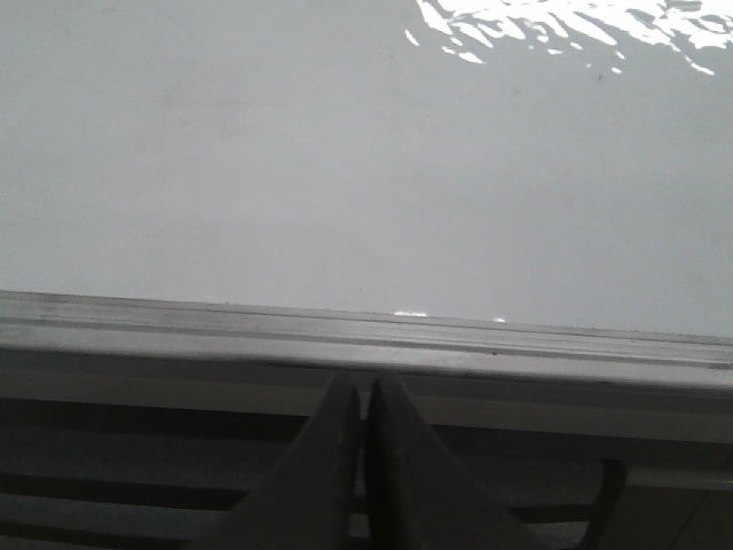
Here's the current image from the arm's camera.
Could you estimate how far the ledge near column 367, row 338 is from the camera?
Answer: About 0.194 meters
